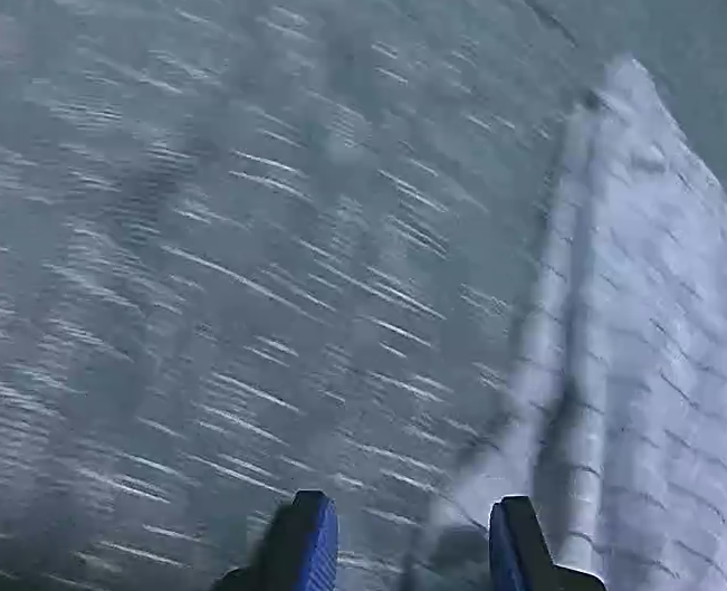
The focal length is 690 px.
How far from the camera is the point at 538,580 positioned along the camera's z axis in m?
0.093

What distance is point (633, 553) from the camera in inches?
6.01

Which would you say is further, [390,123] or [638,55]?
[638,55]

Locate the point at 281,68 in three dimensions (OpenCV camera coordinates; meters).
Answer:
(-0.021, -0.057, 0.164)

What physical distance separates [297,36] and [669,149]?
0.179m

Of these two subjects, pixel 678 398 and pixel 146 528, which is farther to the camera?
pixel 678 398

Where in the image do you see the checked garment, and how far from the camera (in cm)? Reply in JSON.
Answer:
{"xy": [721, 418], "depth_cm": 19.9}

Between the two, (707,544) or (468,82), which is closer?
(707,544)

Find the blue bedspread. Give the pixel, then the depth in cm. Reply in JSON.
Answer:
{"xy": [18, 127], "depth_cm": 11.6}

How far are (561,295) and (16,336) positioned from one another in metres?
0.141

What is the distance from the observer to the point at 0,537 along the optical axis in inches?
3.50

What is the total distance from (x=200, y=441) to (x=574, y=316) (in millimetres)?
114

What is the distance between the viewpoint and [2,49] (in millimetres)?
119

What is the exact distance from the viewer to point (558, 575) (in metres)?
0.096

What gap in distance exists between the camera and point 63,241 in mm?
113

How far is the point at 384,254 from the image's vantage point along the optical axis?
15.7 cm

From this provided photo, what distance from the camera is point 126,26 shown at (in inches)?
5.52

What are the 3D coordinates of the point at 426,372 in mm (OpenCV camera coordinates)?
(14, 17, 149)
